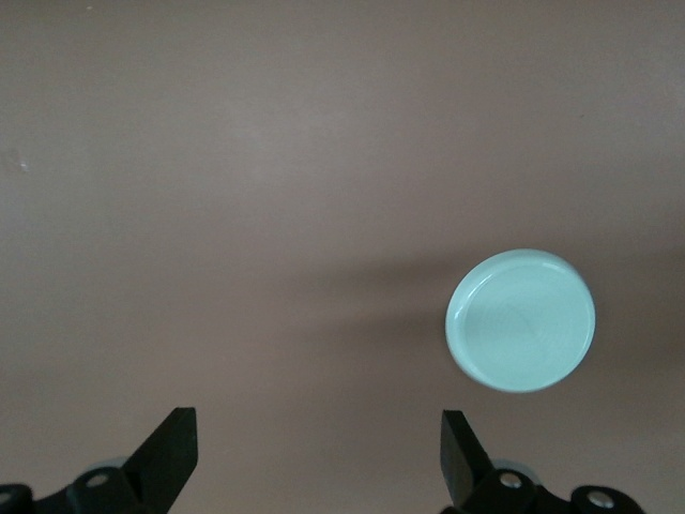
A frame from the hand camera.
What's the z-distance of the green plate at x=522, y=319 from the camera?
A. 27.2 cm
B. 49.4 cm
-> B
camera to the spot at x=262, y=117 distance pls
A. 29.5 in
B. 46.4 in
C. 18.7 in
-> C
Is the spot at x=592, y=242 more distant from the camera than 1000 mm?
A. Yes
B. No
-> B
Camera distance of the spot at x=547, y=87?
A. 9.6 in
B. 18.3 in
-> B
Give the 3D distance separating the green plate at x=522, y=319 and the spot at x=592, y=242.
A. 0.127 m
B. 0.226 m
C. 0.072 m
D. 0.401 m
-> A
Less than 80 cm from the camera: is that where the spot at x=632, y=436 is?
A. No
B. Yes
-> B
